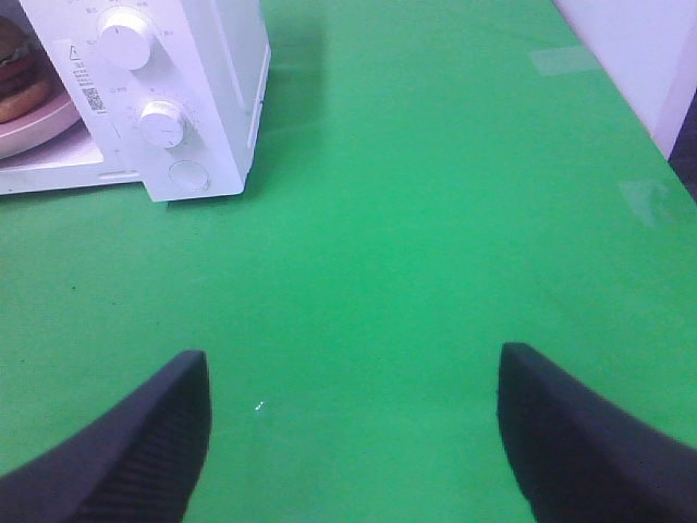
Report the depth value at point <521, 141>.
Roughly 57.2cm.
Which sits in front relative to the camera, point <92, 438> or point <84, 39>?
Point <92, 438> is closer.
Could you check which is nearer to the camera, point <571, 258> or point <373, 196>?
Point <571, 258> is in front.
